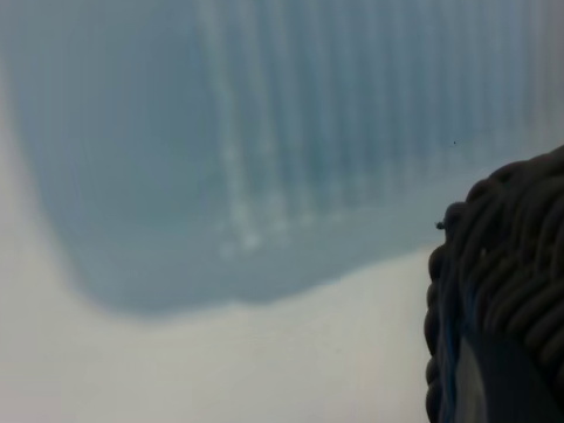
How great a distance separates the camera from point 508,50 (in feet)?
0.63

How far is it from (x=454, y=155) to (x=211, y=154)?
0.08 m

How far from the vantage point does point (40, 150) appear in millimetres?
146

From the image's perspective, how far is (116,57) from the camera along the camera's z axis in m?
0.14

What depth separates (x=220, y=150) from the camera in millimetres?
165

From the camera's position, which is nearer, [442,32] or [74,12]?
[74,12]

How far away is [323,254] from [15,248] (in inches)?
3.52

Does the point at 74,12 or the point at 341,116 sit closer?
the point at 74,12

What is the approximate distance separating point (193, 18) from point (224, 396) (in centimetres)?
11.7

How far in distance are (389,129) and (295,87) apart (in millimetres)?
36

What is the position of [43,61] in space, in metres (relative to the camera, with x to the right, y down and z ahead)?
(-0.055, -0.035, 0.138)

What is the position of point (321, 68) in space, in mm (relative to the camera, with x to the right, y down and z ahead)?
(11, -40, 168)

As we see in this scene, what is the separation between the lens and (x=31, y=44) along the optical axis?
13.6 cm

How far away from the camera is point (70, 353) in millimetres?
169

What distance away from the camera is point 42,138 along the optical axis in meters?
0.14

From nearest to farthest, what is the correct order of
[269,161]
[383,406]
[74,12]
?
[74,12] → [269,161] → [383,406]

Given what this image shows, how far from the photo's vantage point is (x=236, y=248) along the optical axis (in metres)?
0.18

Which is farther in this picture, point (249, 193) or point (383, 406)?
point (383, 406)

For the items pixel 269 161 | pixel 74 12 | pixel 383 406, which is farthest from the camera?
pixel 383 406

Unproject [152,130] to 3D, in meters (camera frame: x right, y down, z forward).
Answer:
(-0.033, -0.021, 0.155)

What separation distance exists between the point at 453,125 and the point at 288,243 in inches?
2.58

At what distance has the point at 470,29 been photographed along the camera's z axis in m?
0.18

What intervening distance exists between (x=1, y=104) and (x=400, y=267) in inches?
5.25
